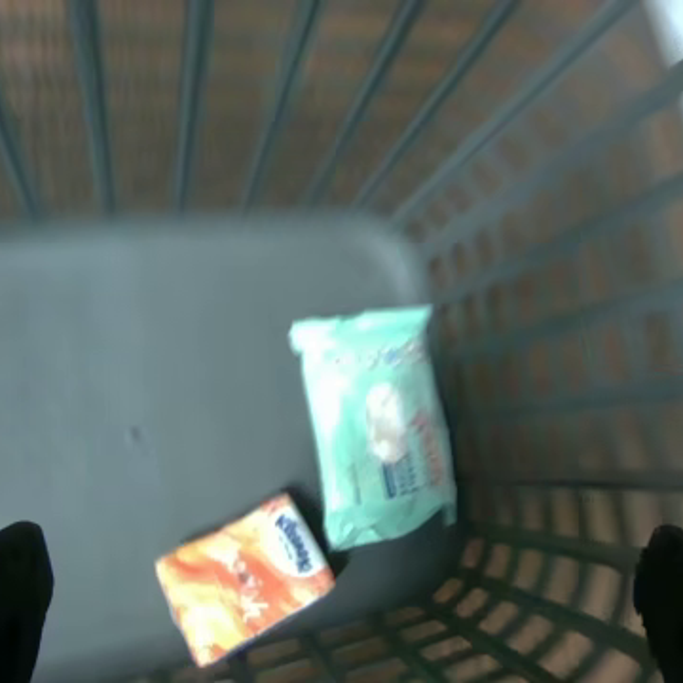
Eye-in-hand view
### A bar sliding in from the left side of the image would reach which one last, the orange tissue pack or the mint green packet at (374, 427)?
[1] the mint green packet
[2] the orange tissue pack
[1]

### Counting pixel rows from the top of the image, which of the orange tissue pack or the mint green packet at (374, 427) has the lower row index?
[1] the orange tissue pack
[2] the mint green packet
[2]

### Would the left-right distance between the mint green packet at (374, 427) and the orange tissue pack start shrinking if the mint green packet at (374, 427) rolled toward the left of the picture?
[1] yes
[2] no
[1]

